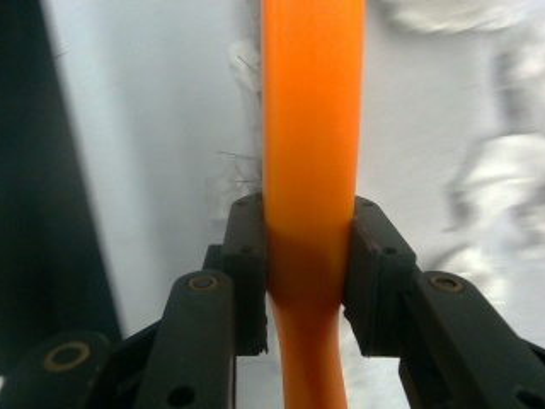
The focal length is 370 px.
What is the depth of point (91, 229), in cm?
17.5
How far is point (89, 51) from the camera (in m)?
0.163
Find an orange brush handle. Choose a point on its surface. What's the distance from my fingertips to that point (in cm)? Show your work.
Where the fingertips would meet: pixel (297, 225), depth ~ 11.2 cm
Orange brush handle: pixel (312, 29), depth ~ 7.8 cm
Ahead = object depth - fingertip depth = 7.8 - 11.2 = -3.4 cm
Right of the fingertips ~ 0.0 cm
Down from the fingertips ~ -4.3 cm
Straight-line distance = sqrt(ahead**2 + right**2 + down**2) = sqrt((-3.4)**2 + 0.0**2 + (-4.3)**2) = 5.5 cm
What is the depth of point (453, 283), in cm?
7.3
